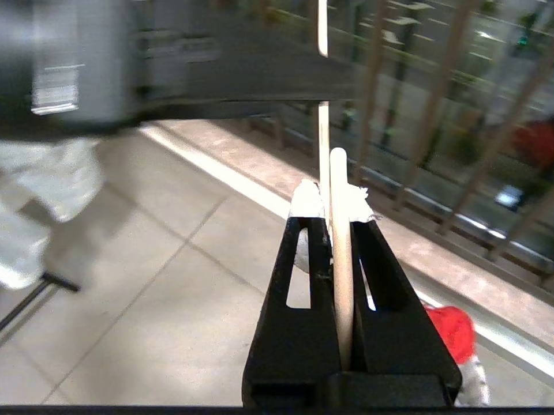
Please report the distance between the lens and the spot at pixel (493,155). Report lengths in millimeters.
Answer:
roughly 691 millimeters
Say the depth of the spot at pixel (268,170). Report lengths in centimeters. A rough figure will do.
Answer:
roughly 117 centimeters
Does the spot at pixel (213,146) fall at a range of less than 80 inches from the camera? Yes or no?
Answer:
yes
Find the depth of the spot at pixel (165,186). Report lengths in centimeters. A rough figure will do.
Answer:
roughly 158 centimeters
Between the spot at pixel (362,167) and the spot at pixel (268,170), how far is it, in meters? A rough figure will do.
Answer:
roughly 0.31 meters
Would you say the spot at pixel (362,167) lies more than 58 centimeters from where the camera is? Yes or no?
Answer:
yes
